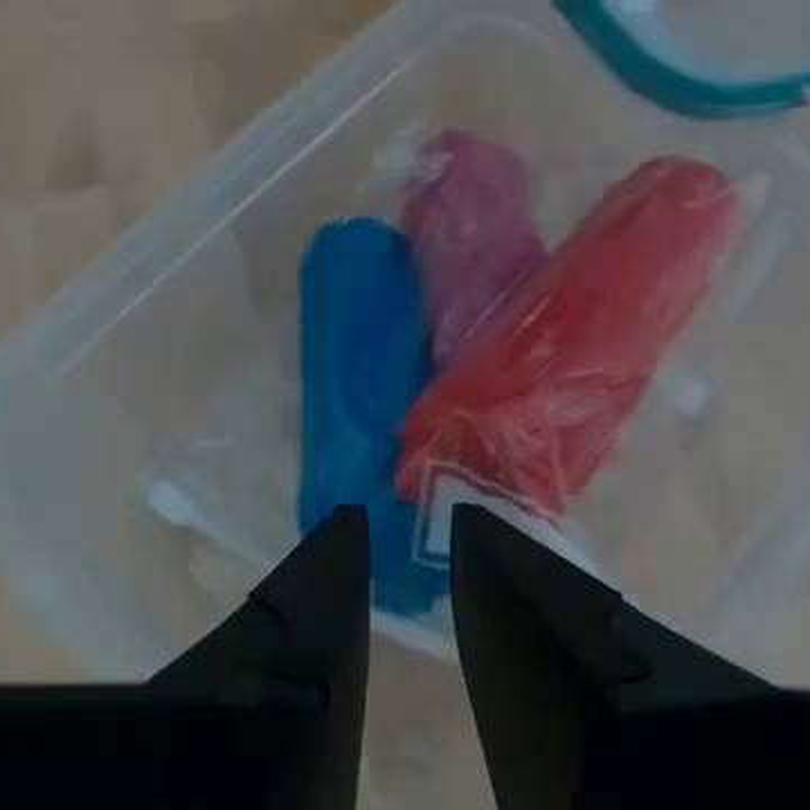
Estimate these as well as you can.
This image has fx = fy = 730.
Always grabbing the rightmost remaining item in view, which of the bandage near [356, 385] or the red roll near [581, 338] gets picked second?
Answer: the bandage
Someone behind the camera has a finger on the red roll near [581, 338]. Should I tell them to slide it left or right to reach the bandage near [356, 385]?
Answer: left
